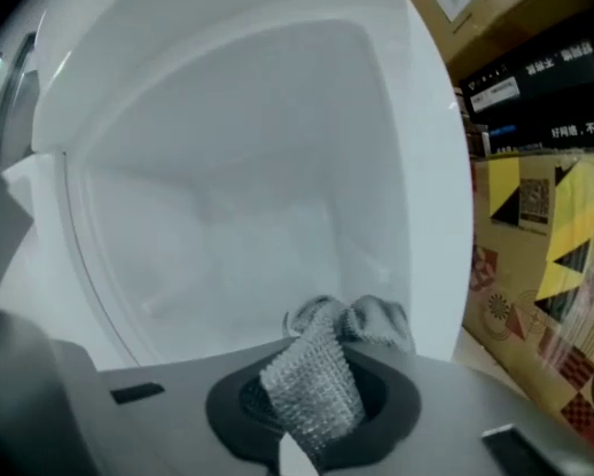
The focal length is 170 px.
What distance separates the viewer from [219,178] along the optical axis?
238 mm

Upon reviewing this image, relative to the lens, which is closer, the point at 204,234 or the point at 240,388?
the point at 240,388

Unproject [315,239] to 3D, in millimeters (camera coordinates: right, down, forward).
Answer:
(26, 1, 236)

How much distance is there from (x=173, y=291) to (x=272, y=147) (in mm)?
276

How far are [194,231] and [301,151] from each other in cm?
19.3

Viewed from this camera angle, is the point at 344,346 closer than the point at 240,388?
No

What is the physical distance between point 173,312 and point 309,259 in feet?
0.847

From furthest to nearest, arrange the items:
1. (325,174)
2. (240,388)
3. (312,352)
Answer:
(325,174) > (312,352) > (240,388)

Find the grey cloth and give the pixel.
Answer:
(334, 340)

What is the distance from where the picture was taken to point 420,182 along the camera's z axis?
0.075 meters

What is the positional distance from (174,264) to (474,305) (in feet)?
1.593

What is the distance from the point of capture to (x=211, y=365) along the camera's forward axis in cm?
6.1

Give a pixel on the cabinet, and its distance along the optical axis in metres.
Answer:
(237, 190), 0.239 metres

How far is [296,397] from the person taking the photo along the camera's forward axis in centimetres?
6.0

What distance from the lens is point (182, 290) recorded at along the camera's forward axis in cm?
25.9

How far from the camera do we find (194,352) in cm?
27.1

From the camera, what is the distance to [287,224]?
23.8 cm

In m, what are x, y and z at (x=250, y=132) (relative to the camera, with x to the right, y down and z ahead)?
(-0.066, -0.145, 0.220)

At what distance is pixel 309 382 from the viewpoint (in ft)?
0.210
